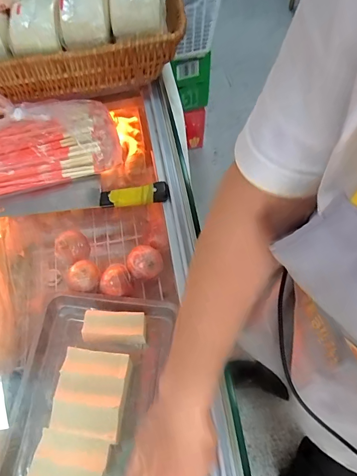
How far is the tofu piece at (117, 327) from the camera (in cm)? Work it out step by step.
Edge pixels: (82, 325), (145, 329)
Physical size ~ 12.3 cm
Apparent size = sqrt((145 - 82)**2 + (329 - 325)**2) = 63 px
Focal length ~ 340 px
Depth = focal length * physical size / apparent size = 340 * 12.3 / 63 = 66.4 cm
